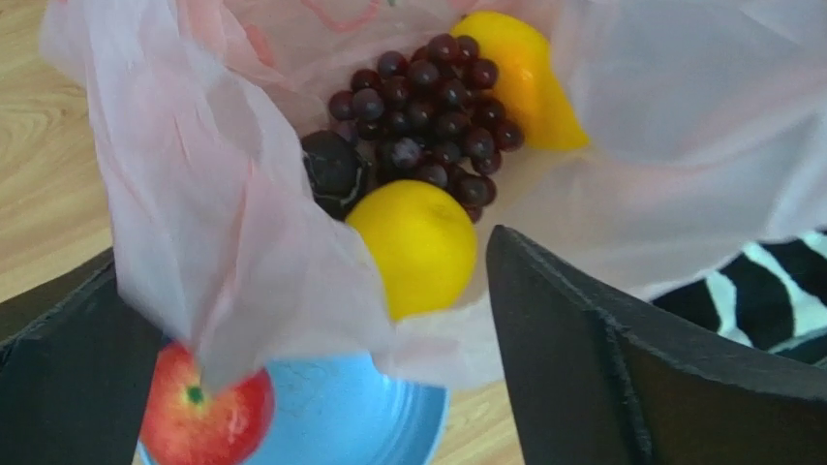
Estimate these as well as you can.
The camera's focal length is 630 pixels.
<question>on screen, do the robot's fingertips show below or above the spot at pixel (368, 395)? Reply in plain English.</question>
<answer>The robot's fingertips appear above the spot at pixel (368, 395) in the image.</answer>
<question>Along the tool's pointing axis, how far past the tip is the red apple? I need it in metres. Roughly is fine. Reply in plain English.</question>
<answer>About 0.02 m, forward only.</answer>
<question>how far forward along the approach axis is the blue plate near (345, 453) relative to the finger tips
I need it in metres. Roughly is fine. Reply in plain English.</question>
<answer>Estimated 0.04 m.</answer>
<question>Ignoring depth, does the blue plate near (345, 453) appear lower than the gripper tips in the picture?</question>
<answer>Yes.</answer>
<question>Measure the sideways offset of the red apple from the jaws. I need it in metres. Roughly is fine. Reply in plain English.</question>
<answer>Should be 0.07 m left.</answer>
